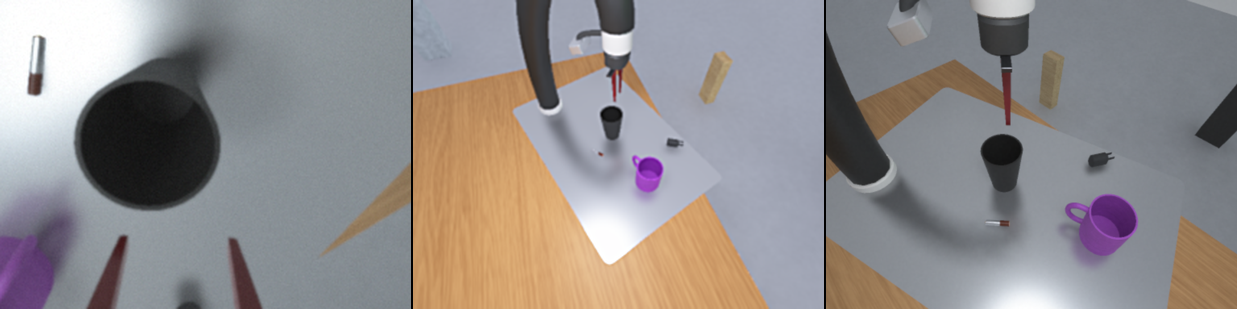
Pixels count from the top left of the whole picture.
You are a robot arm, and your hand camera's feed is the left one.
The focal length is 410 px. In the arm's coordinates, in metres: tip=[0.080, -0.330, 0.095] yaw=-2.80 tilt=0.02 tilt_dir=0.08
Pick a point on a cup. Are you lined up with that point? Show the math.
Cup: at (148, 138)
Spot straight below the gripper: (188, 111)
Gap right in the picture ≈ -0.026 m
Gap up in the picture ≈ -0.012 m
Picture right, in the arm's axes = (cos(yaw), sin(yaw)) = (cos(-2.80), sin(-2.80)) = (-0.942, -0.335)
Picture up, in the arm's axes = (-sin(yaw), cos(yaw)) = (0.335, -0.942)
Move = gap right × picture right + gap up × picture up = -0.026 × (-0.942, -0.335) + (-0.012) × (0.335, -0.942) = (0.020, 0.020) m
Target = tip + move = (0.080, -0.330) + (0.020, 0.020) = (0.100, -0.310) m
Length of the move = √(0.020² + 0.020²) = 0.028 m
Lined up (within 0.02 m)? 0.028 ≥ 0.02, so no
